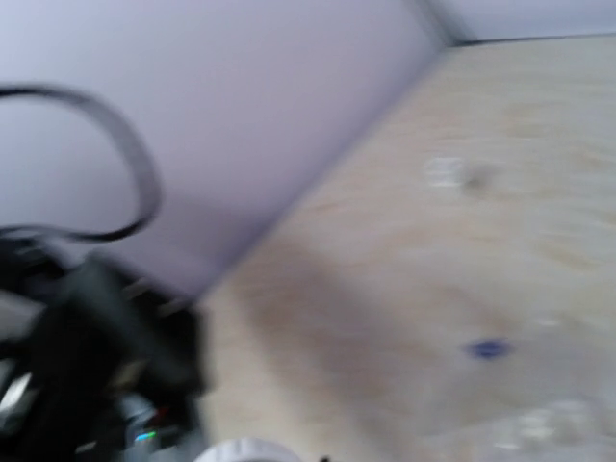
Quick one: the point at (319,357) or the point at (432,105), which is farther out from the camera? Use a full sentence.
Of the point at (432,105) and the point at (319,357), the more remote from the camera is the point at (432,105).
